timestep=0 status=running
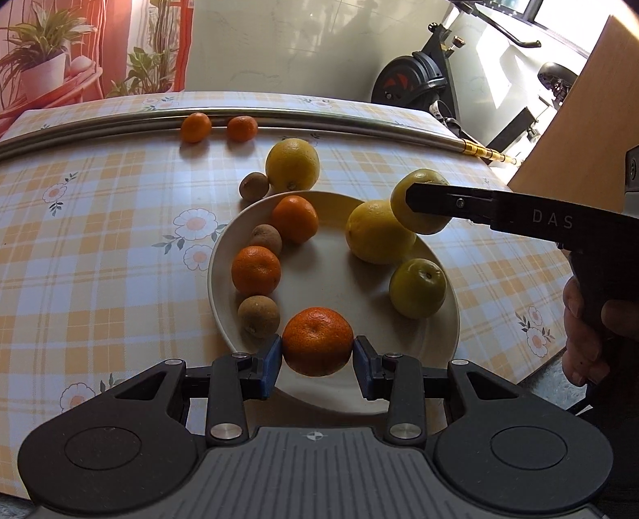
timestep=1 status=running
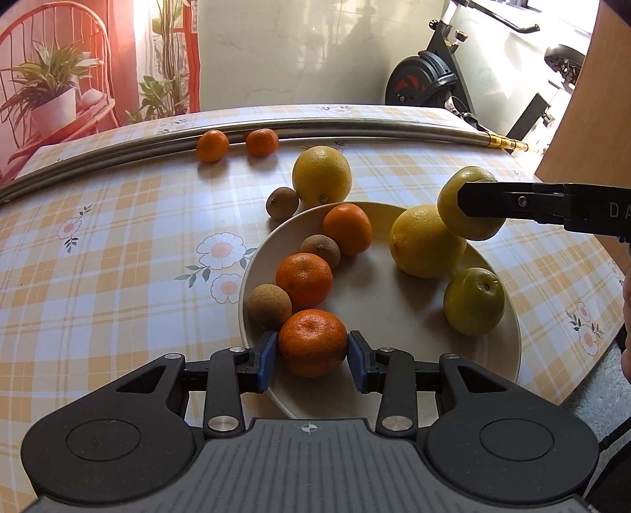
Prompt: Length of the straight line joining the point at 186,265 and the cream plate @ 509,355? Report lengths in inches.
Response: 9.7

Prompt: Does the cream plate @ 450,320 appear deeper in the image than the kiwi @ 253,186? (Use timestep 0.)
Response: Nope

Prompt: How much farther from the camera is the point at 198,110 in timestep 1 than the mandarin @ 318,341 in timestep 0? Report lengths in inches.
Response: 37.6

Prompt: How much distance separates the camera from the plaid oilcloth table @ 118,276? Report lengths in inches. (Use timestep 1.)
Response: 7.8

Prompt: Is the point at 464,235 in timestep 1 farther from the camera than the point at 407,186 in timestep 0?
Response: Nope

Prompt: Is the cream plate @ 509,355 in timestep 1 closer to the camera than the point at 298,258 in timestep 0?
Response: Yep

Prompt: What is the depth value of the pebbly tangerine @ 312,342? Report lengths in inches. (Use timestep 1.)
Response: 5.2

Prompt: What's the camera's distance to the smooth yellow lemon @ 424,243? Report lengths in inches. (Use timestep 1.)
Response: 7.6

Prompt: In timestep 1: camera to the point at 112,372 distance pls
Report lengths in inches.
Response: 5.9

